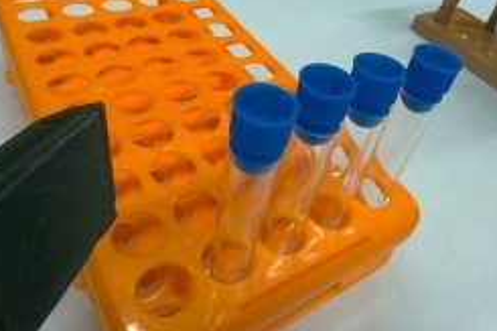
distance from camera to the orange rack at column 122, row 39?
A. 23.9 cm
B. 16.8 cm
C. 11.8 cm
A
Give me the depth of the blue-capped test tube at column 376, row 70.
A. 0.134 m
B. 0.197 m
A
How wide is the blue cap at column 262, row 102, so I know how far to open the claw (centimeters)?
1.4 cm
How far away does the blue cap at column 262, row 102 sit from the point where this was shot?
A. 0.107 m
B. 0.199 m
A
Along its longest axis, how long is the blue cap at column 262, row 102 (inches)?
0.9 in
